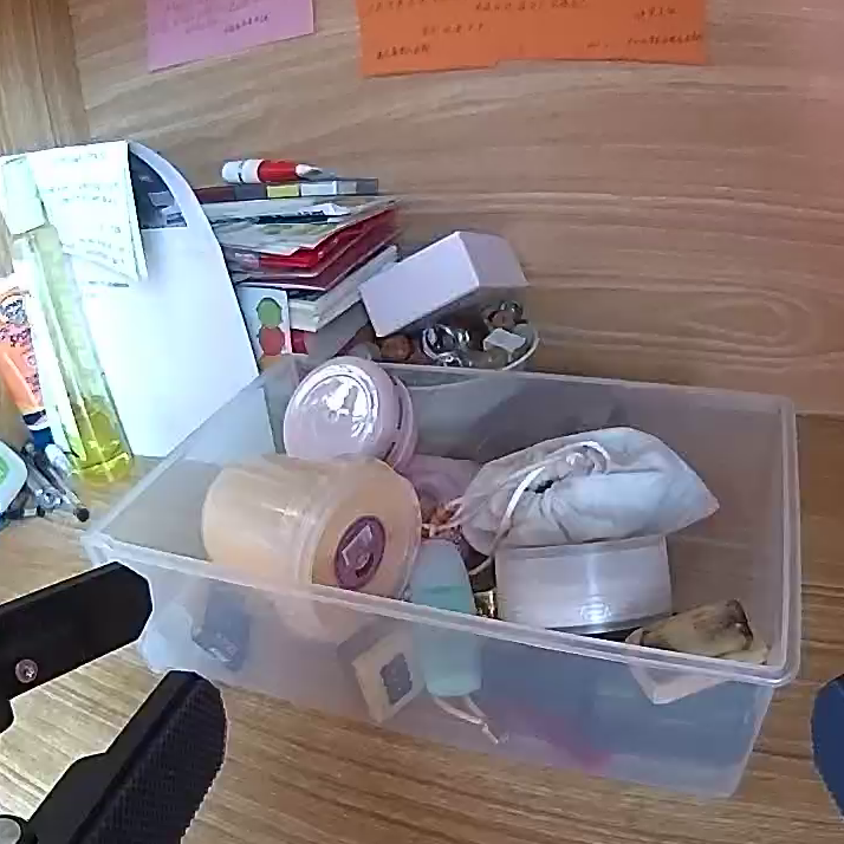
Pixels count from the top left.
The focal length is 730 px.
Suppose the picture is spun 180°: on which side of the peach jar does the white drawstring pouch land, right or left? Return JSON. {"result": "left"}
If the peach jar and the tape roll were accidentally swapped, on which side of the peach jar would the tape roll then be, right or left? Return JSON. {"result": "left"}
